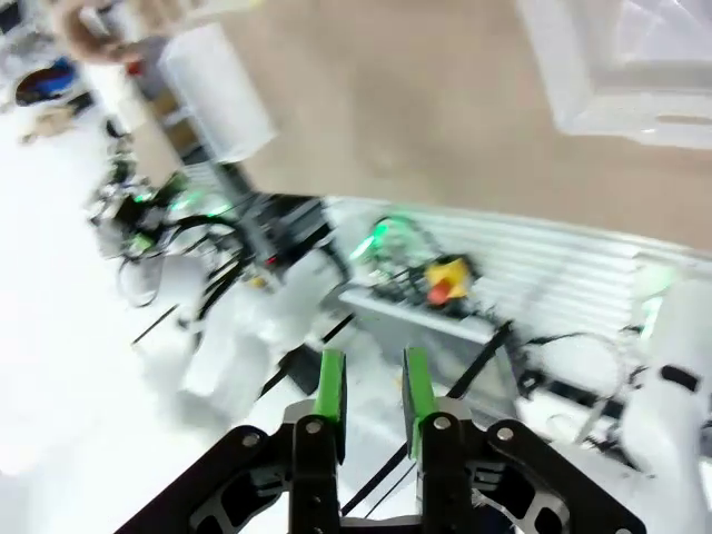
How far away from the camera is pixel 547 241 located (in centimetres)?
63.8

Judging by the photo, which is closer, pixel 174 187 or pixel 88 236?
pixel 174 187

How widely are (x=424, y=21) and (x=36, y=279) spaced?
436.7 cm

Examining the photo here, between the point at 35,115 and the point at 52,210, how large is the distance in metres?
0.989

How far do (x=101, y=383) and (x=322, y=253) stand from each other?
405.3cm

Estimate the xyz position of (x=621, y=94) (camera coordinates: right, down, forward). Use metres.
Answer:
(0.231, -0.155, 0.277)

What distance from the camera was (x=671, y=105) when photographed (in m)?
0.244

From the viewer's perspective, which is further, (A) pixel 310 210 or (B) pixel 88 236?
(B) pixel 88 236

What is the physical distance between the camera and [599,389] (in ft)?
2.471

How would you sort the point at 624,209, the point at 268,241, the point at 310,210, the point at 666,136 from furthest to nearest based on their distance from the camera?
the point at 310,210
the point at 268,241
the point at 624,209
the point at 666,136

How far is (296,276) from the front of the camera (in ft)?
3.050

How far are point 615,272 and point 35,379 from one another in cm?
483.2

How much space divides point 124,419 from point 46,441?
105.0 cm

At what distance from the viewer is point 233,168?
2004 mm

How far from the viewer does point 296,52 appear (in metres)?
0.556

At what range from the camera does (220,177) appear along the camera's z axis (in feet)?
5.833

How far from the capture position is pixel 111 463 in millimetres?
3390

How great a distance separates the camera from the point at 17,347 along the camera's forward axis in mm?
3067

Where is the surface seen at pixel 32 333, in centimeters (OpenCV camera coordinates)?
(-339.9, 65.7, 318.3)

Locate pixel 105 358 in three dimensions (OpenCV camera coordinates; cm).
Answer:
(-275.4, 96.1, 370.4)

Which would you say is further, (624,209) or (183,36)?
(183,36)

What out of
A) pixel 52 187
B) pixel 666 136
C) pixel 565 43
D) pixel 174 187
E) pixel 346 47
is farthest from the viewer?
pixel 52 187

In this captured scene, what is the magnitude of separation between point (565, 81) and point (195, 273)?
2.279 feet
